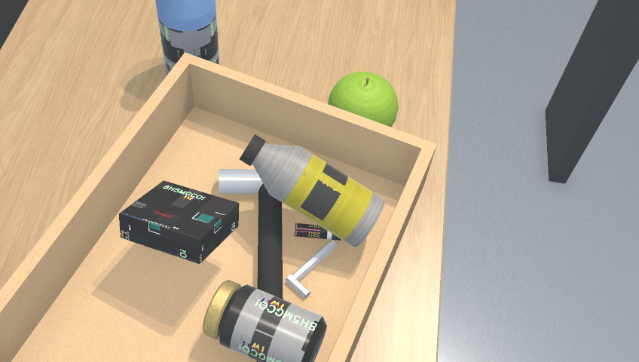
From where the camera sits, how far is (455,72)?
221.7 centimetres

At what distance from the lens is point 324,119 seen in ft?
2.590

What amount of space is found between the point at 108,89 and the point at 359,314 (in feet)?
1.433

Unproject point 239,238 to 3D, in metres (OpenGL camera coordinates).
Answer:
(-0.085, -0.061, -0.766)

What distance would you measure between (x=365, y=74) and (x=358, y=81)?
16 millimetres

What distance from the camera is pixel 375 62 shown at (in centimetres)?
93.6

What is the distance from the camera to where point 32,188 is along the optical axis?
0.789 meters

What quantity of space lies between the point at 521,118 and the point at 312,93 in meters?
1.368

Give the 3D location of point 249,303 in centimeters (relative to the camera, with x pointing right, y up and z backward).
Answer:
(-6.4, -11.1, -65.8)

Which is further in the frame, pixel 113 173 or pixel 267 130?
pixel 267 130

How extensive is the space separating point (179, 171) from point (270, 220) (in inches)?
5.16

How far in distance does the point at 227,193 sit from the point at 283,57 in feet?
0.745

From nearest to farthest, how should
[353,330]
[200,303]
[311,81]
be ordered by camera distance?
[353,330], [200,303], [311,81]

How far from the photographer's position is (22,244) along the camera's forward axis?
749 mm

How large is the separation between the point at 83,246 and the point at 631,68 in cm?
133.7

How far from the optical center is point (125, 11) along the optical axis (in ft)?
3.147

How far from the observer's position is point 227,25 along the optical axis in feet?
3.140

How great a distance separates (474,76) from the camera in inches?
87.07

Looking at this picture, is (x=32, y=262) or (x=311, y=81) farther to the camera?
(x=311, y=81)

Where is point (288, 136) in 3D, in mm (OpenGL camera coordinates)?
(-36, 52, -838)

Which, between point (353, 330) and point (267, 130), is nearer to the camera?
point (353, 330)

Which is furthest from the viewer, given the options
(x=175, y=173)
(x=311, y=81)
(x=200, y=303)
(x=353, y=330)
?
(x=311, y=81)

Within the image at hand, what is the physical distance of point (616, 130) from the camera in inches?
83.58
